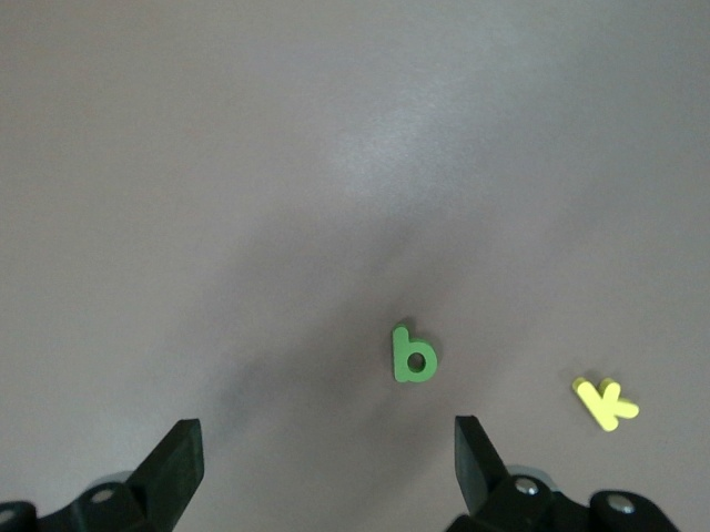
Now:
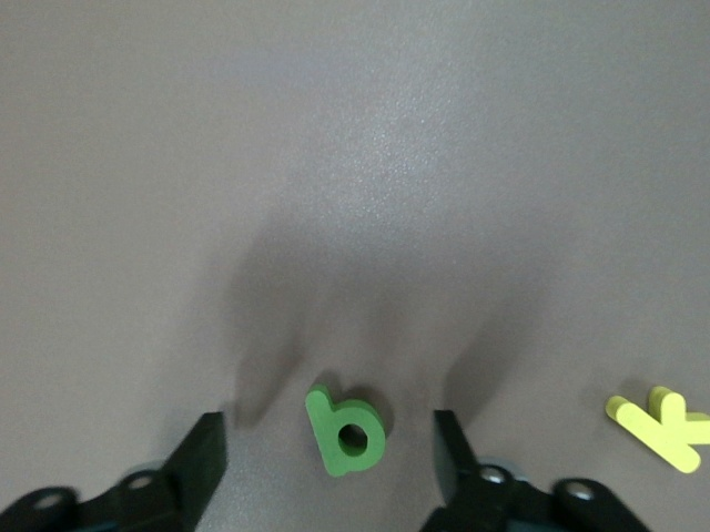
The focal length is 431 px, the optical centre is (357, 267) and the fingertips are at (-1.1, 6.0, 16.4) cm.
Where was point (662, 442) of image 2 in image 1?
[599, 411]
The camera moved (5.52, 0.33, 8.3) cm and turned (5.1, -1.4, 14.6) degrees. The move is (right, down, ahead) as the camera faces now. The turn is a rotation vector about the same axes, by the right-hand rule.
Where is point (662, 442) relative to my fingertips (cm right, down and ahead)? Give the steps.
Match in image 1: (599, 411)
Lens distortion: small
Without the rotation = (599, 411) rotated by (-5.1, 1.4, -14.6) degrees = (655, 386)
Shift in y = 386 − 442 = -56 px
Pixels from centre = 386 − 267 = 119 px
Depth = (focal length × move down − pixels from centre × move ahead) ÷ shift = (431 × 0.33 − 119 × 8.3) ÷ (-56) = (142.23 − 987.7) ÷ (-56) = -845.47 ÷ (-56) = 15.1 cm
Right of the camera ≈ 10.9 cm
Down from the camera ≈ 6.2 cm
From the fingertips = (right, down, depth) − fingertips = (10.9, 6.2, 15.1) − (-1.1, 6.0, 16.4) = (12.0, 0.2, -1.3) cm
Would the fingertips close on that exact spot? no
